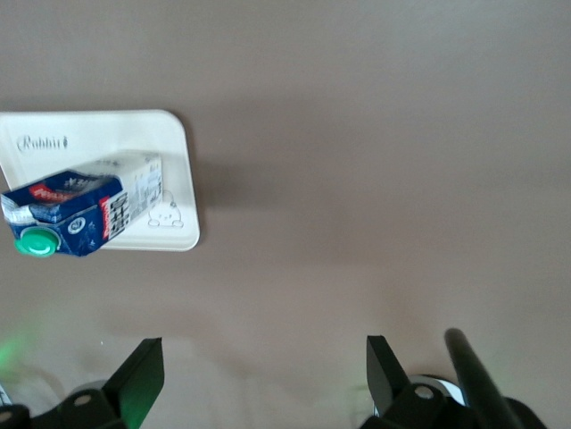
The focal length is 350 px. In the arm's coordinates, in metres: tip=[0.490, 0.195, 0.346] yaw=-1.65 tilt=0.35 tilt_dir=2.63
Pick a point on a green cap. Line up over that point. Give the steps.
Green cap: at (38, 243)
Where the gripper would land: (314, 154)
Gap right in the image ≈ -0.245 m
Gap up in the image ≈ -0.034 m
Image right, in the arm's axes = (cos(yaw), sin(yaw)) = (cos(-1.65), sin(-1.65)) = (-0.079, -0.997)
Image up, in the arm's axes = (-sin(yaw), cos(yaw)) = (0.997, -0.079)
Move = gap right * image right + gap up * image up = -0.245 * (-0.079, -0.997) + (-0.034) * (0.997, -0.079) = (-0.015, 0.247) m
New position = tip + move = (0.490, 0.195) + (-0.015, 0.247) = (0.475, 0.442) m
Length of the move = sqrt((-0.015)^2 + 0.247^2) = 0.247 m
Lined up already (within 0.02 m)? 0.247 >= 0.02, so no
